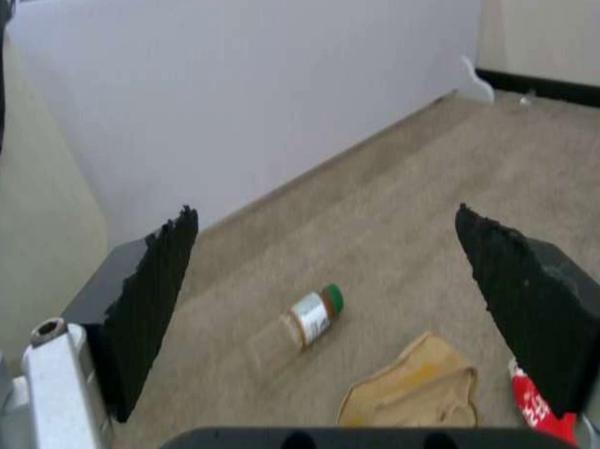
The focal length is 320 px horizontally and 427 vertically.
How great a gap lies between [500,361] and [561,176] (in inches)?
19.29

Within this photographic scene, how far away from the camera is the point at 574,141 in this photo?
0.83m

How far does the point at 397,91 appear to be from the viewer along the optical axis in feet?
3.24

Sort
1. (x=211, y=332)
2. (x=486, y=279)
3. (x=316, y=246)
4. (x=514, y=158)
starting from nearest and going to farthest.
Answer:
(x=486, y=279), (x=211, y=332), (x=316, y=246), (x=514, y=158)

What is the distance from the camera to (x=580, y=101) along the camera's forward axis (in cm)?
96.3

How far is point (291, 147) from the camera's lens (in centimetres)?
82.8

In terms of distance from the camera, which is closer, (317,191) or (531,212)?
(531,212)

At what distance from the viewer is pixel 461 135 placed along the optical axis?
946 millimetres

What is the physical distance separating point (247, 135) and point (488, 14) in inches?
37.86

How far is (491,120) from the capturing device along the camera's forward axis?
984 mm

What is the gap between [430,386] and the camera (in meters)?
0.38

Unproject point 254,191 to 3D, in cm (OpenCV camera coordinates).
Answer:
(-11.5, -6.3, 80.5)

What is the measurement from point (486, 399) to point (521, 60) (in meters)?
1.02

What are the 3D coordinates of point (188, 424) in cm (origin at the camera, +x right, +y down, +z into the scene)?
(-16.3, 21.9, 46.1)

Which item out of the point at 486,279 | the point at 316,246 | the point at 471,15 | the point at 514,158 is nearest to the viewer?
the point at 486,279

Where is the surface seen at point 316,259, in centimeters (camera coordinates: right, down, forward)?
(3.5, 5.5, 66.2)

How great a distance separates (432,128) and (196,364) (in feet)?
2.85

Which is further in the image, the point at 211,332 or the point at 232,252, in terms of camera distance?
the point at 232,252

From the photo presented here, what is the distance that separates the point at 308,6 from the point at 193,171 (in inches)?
15.56

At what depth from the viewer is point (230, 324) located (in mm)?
577

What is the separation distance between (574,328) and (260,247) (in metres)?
0.66

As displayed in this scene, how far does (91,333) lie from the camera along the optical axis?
0.236 ft

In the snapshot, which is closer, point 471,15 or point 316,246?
point 316,246
